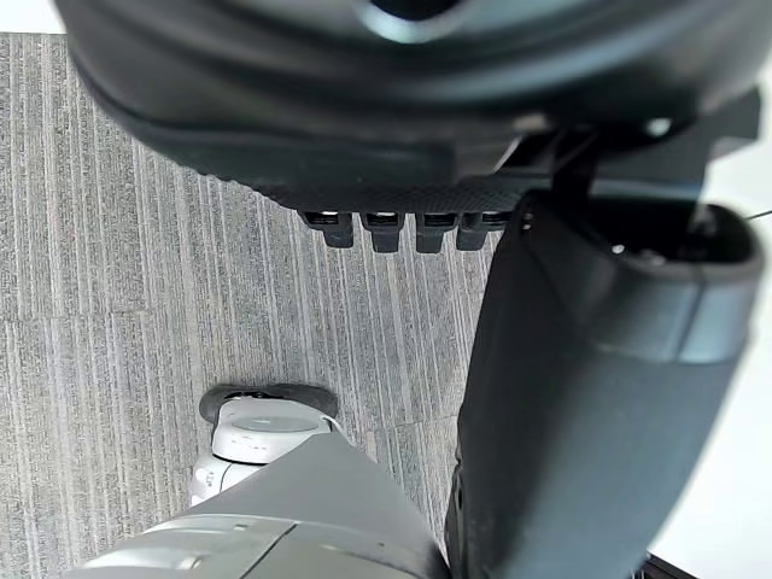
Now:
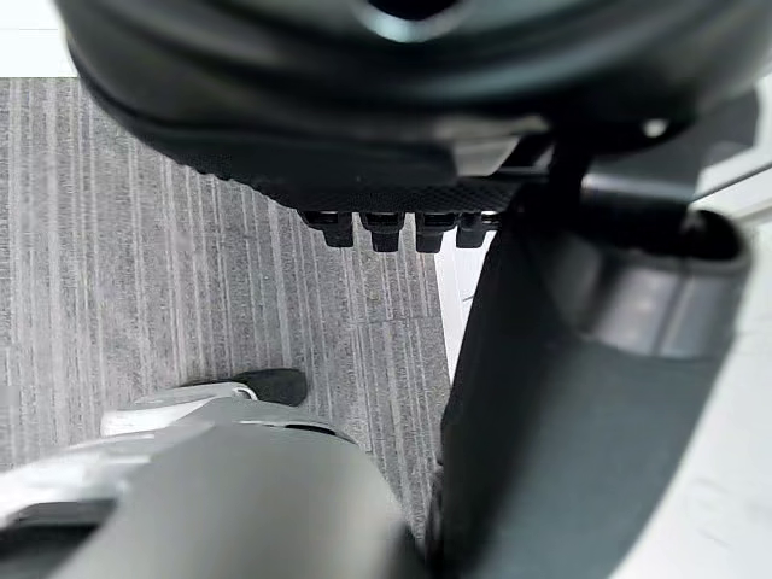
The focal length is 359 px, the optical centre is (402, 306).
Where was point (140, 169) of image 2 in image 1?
hidden
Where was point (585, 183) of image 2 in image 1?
moved
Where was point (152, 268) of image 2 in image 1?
[276, 237]
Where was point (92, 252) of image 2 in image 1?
[220, 220]
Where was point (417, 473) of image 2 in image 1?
hidden
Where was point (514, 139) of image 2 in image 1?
on the gripper
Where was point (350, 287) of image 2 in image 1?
[450, 260]
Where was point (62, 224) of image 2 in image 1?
[189, 192]
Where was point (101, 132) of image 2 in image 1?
hidden
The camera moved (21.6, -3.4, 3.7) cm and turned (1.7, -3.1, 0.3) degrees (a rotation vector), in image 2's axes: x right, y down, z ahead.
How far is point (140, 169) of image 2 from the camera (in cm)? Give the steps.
Match in image 1: hidden, so can't triangulate
Estimated depth ≈ 57.4 cm
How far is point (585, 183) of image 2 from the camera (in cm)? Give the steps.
Match in image 1: it moved, so can't triangulate
Estimated depth ≈ 4.6 cm
